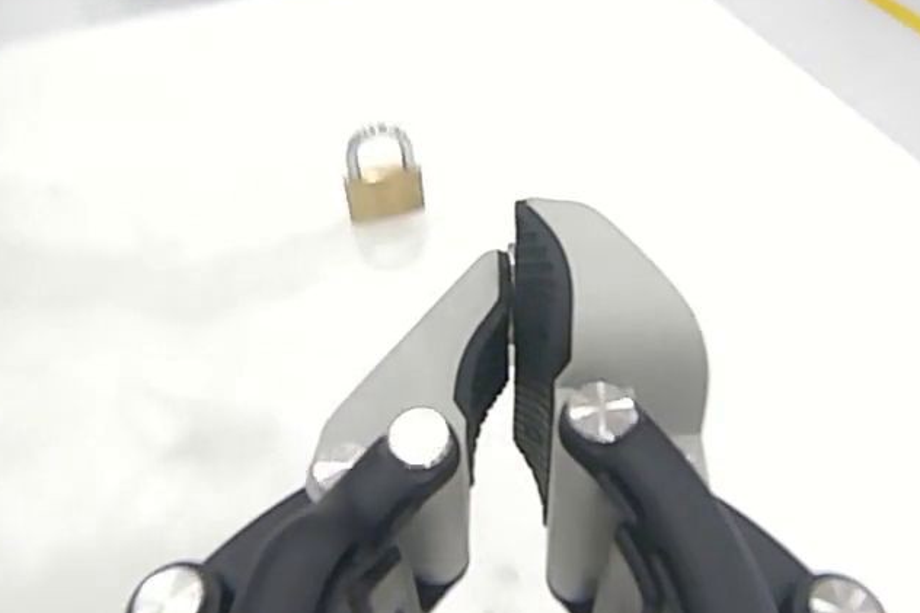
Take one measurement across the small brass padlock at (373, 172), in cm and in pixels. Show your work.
Physical size ≈ 4.2 cm
Opposite edges: (344, 178), (418, 165)
Apparent size = √((418 - 344)² + (178 - 165)²) = 75 px
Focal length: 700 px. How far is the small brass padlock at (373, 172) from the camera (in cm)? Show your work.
Depth = focal length × physical size / apparent size = 700 × 4.2 / 75 = 39.2 cm
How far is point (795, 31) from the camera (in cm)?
214.4
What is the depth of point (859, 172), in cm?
44.1
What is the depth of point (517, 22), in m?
0.573
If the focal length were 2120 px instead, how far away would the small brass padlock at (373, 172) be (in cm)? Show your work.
Depth = focal length × physical size / apparent size = 2120 × 4.2 / 75 = 118.7 cm
